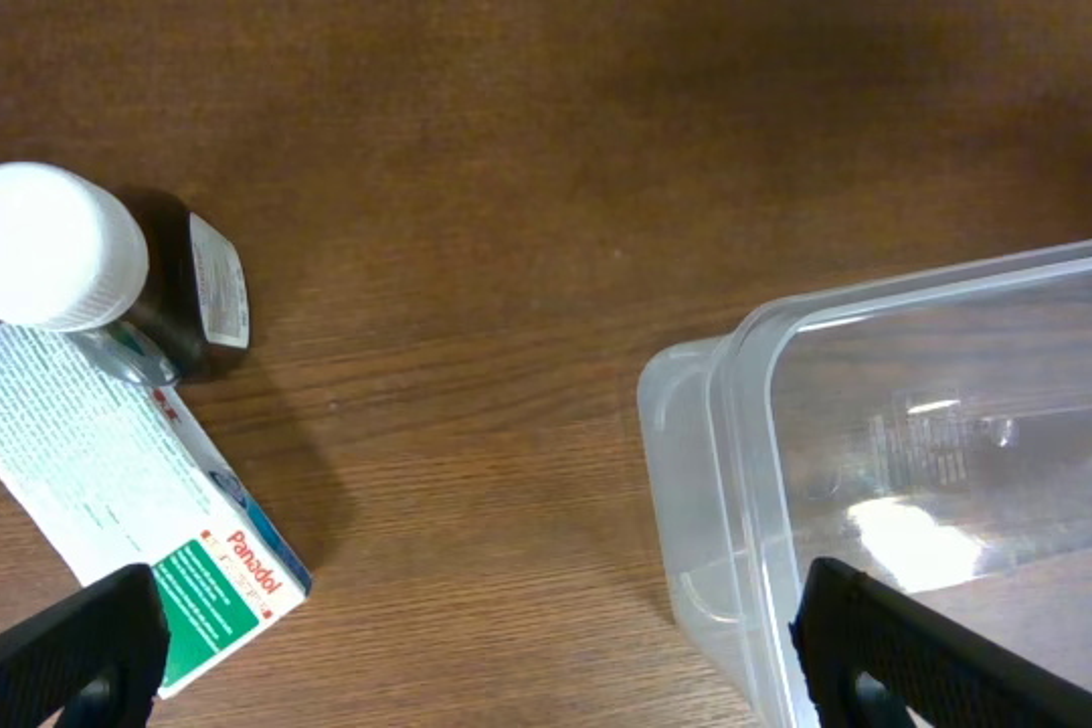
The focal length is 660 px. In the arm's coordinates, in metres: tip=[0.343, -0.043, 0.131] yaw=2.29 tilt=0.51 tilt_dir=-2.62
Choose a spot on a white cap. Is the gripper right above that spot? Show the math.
White cap: pixel (43, 249)
Going straight down, the gripper lands at: (441, 476)
Offset right in the picture: about -0.077 m
Offset up in the picture: about 0.055 m
Picture right, in the arm's axes = (cos(yaw), sin(yaw)) = (cos(2.29), sin(2.29)) = (-0.659, 0.752)
Picture up, in the arm's axes = (-sin(yaw), cos(yaw)) = (-0.752, -0.659)
Move = offset right * picture right + offset up * picture up = -0.077 * (-0.659, 0.752) + 0.055 * (-0.752, -0.659) = (0.009, -0.094) m
Goal = tip + move = (0.343, -0.043) + (0.009, -0.094) = (0.352, -0.137) m
Distance to move = sqrt(0.009^2 + (-0.094)^2) = 0.094 m
Lined up (within 0.02 m)? 0.094 >= 0.02, so no
